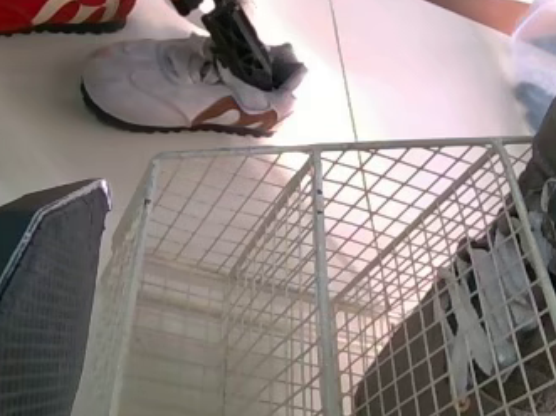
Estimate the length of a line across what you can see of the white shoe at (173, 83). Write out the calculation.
Actual size ≈ 14.3 cm
Opposite edges: (82, 81), (294, 87)
Size in pixels = sqrt((294 - 82)^2 + (87 - 81)^2) = 212 px
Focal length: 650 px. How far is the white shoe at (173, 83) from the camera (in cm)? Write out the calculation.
Distance from the camera = focal length * actual size / size in pixels = 650 * 14.3 / 212 = 43.8 cm
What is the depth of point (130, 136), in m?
0.433
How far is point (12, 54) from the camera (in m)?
0.431
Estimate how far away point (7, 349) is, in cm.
6.5
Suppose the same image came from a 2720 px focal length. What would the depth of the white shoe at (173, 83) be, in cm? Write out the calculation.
Distance from the camera = focal length * actual size / size in pixels = 2720 * 14.3 / 212 = 183.5 cm
